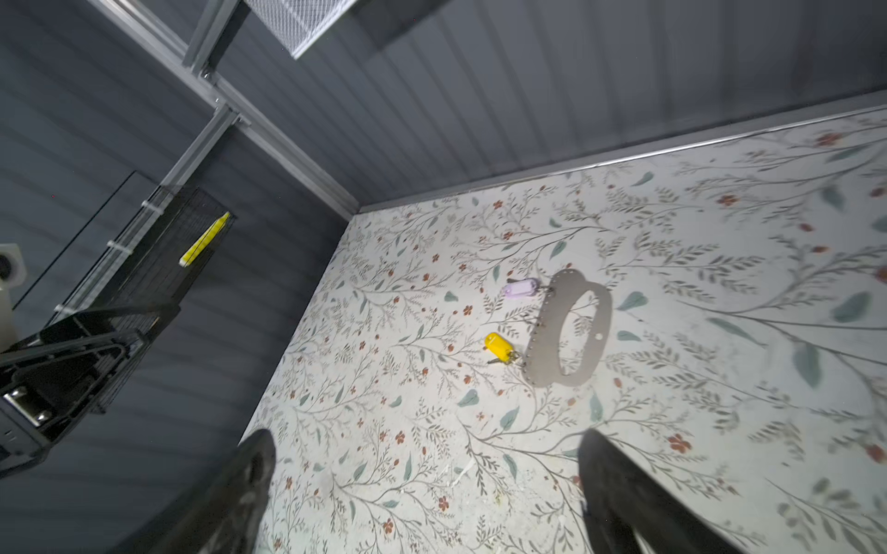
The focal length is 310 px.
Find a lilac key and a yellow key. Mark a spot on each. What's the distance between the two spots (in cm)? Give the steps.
Lilac key: pixel (520, 289), depth ≈ 44.4 cm
Yellow key: pixel (500, 346), depth ≈ 41.5 cm
Gap in the image plane ≈ 7.9 cm
Depth gap = 44.4 − 41.5 = 2.9 cm
Distance = √(gap in the image plane² + depth gap²) = √(7.9² + 2.9²) = 8.4 cm
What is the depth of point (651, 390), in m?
0.302
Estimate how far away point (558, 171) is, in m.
0.512
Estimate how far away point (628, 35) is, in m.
0.358
